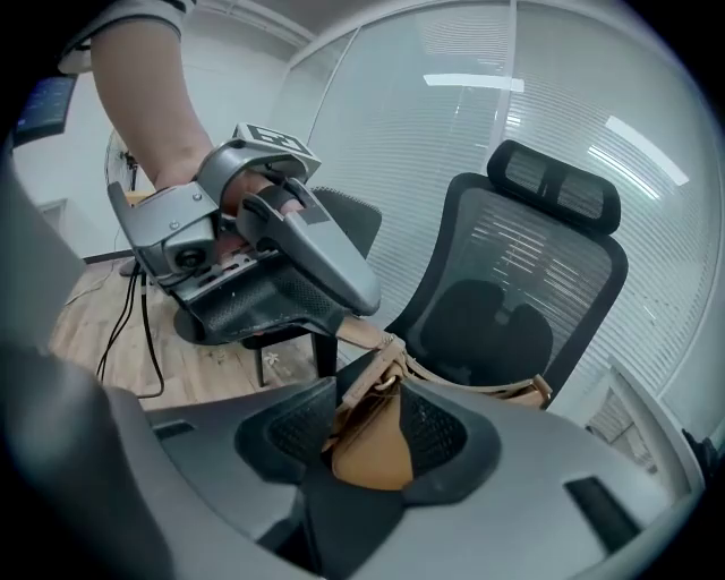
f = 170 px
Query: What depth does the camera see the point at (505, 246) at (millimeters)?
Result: 329 millimeters
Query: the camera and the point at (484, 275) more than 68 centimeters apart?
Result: no
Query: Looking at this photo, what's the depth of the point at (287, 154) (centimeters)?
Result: 11 centimeters
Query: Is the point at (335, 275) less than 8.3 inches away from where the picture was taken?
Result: yes
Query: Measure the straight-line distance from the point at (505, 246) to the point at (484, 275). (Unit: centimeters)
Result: 9 centimeters
